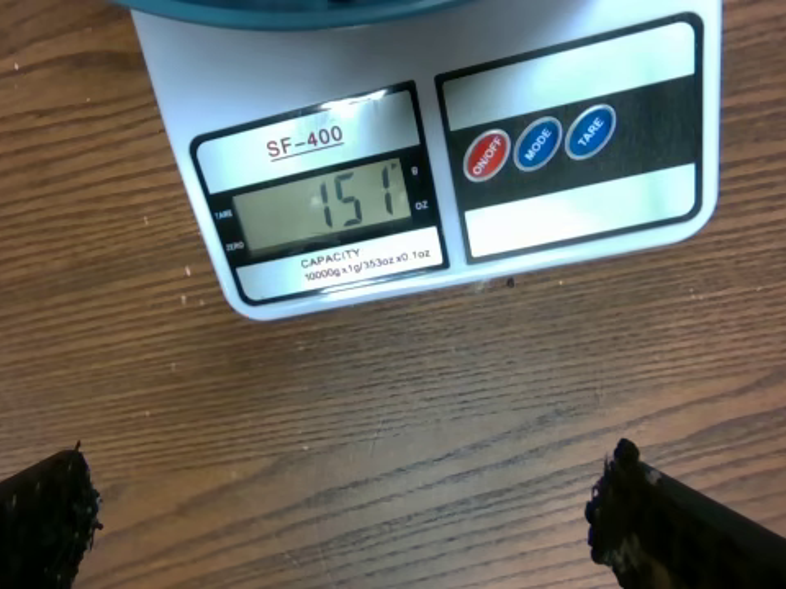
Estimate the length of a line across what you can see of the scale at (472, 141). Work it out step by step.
Actual span ~ 15.4 cm
Edge pixels: (179, 166), (717, 148)
Span in the image = sqrt((717 - 179)**2 + (166 - 148)**2) = 538 px
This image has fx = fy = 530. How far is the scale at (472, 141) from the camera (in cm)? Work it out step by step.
Distance = focal length * actual span / span in the image = 530 * 15.4 / 538 = 15.2 cm
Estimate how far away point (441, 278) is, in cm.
16.8
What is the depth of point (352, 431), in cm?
20.3
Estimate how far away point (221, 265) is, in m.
0.172
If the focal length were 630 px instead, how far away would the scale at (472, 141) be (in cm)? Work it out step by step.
Distance = focal length * actual span / span in the image = 630 * 15.4 / 538 = 18.0 cm
